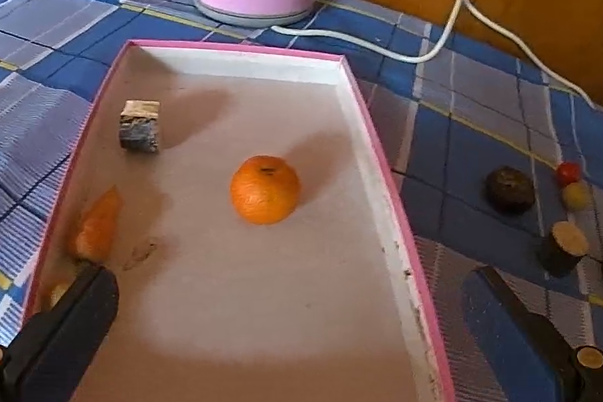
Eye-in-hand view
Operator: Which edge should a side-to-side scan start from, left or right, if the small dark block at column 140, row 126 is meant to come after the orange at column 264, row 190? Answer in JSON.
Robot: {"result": "right"}
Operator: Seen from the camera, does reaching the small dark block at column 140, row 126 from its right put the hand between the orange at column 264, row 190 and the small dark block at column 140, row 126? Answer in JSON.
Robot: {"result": "yes"}
